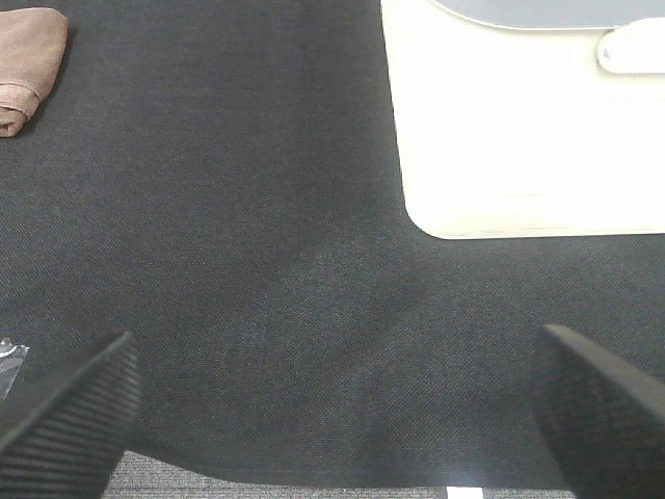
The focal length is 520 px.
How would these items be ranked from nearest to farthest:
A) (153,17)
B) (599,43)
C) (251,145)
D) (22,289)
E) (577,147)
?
1. (599,43)
2. (577,147)
3. (22,289)
4. (251,145)
5. (153,17)

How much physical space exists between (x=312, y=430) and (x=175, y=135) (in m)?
0.267

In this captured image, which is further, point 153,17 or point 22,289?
point 153,17

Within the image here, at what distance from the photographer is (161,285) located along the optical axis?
36.7 cm

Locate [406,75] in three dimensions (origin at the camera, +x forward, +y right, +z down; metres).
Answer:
(0.259, 0.037, -0.078)

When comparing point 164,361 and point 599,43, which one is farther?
point 164,361

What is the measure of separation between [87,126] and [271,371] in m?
0.273

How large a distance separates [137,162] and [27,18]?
23.3cm

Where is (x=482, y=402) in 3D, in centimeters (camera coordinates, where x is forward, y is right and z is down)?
(32.0, 9.2, 10.5)

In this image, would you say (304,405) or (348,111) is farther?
(348,111)

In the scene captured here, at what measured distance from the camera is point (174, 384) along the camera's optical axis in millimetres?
330

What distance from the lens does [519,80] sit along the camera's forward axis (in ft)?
0.808

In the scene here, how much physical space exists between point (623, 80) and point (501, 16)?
73mm

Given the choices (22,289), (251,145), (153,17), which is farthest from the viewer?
(153,17)

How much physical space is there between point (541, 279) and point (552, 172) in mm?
89

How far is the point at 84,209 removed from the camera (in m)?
0.402

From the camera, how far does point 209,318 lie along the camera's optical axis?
1.159 ft

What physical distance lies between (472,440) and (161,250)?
0.246 m

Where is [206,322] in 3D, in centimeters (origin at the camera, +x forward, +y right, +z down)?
(35.1, -8.5, 6.1)

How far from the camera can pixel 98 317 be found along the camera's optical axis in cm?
35.5

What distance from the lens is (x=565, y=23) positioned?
21.8 centimetres

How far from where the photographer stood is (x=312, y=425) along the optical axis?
1.034ft

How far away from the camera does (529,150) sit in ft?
0.954
